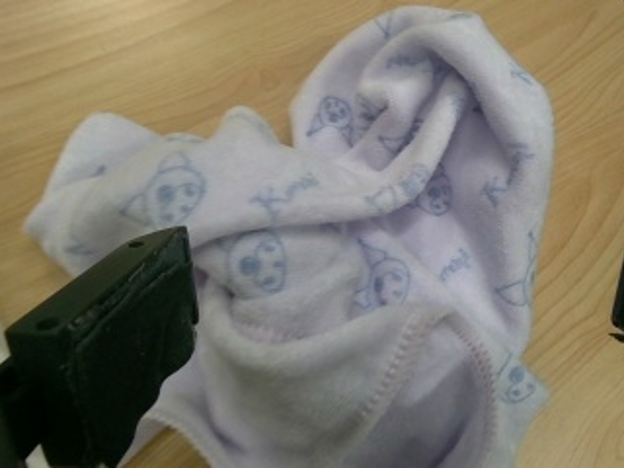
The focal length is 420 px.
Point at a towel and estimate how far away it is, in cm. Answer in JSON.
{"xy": [357, 244], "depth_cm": 14.7}
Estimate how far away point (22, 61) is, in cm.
21.2
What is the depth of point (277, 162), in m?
0.133
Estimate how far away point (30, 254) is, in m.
0.188
